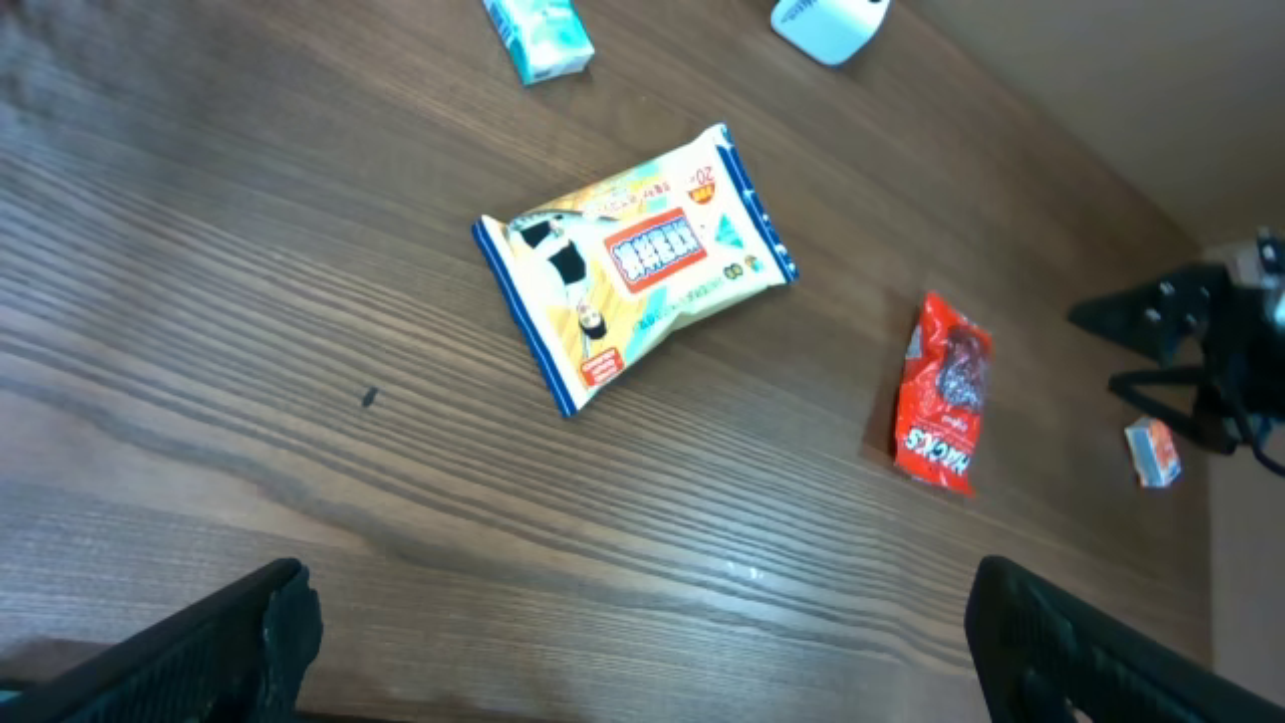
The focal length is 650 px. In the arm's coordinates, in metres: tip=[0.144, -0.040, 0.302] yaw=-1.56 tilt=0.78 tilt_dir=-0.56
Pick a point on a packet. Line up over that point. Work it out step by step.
Packet: at (649, 250)
Where the gripper would land: (381, 507)
Error right in the picture: about 0.159 m
Error up in the picture: about 0.173 m
Picture right, in the arm's axes = (cos(yaw), sin(yaw)) = (cos(-1.56), sin(-1.56)) = (0.011, -1.000)
Picture up, in the arm's axes = (-sin(yaw), cos(yaw)) = (1.000, 0.011)
Move = error right * picture right + error up * picture up = 0.159 * (0.011, -1.000) + 0.173 * (1.000, 0.011) = (0.175, -0.157) m
New position = tip + move = (0.144, -0.040) + (0.175, -0.157) = (0.319, -0.197) m
Distance to move = sqrt(0.175^2 + (-0.157)^2) = 0.235 m
Lined up already (within 0.02 m)? 0.235 >= 0.02, so no
